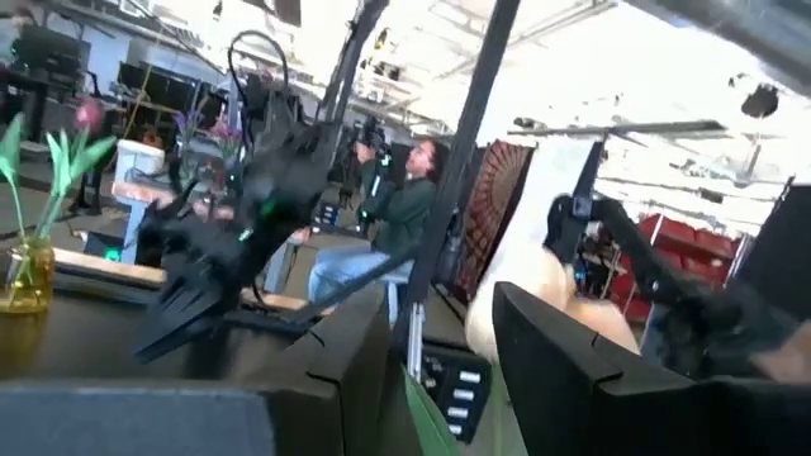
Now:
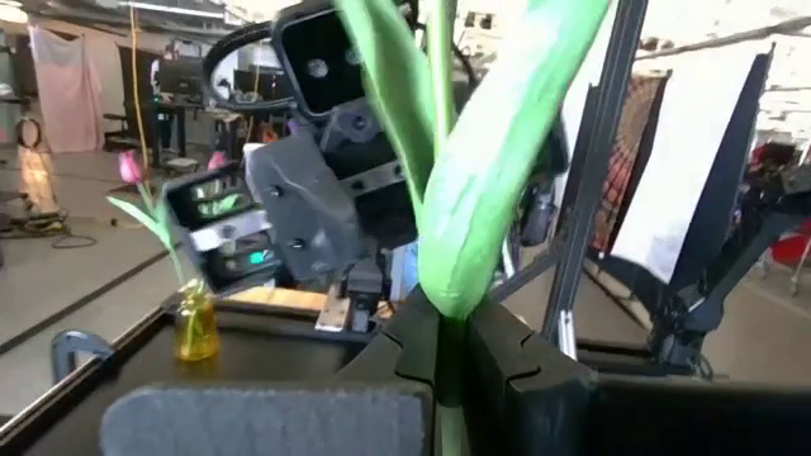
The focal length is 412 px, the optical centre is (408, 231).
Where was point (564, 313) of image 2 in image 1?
[416, 306]
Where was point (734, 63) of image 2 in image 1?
[579, 147]
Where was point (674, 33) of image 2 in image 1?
[546, 119]
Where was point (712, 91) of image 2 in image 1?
[565, 166]
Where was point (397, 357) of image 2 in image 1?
on the gripper
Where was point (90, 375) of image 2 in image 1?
out of view
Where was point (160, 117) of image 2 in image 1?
[11, 90]
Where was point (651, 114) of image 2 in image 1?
[520, 178]
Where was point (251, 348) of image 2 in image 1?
[89, 312]
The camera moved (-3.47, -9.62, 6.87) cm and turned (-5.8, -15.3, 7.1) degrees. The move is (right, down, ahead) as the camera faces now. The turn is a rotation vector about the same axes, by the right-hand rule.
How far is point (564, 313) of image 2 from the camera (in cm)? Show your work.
In image 1: (416, 306)
Lens distortion: small
With the camera's turn undone = (416, 306) rotated by (5.8, 15.3, -7.1) degrees = (535, 257)
Disparity in y = 257 - 313 = -56 px
Pixels from centre = 257 - 231 = 26 px
Depth = (focal length × move down - pixels from centre × move ahead) / disparity = (412 × (-9.62) - 26 × 6.87) / (-56) = (-3963.44 - 178.62) / (-56) = -4142.06 / (-56) = 74.0 cm
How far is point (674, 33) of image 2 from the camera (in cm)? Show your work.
In image 1: (546, 119)
Lens distortion: small
With the camera's turn undone = (546, 119) rotated by (5.8, 15.3, -7.1) degrees = (671, 26)
Disparity in y = 26 - 33 = -7 px, too small to triangulate
Estimated depth ≈ 387.1 cm
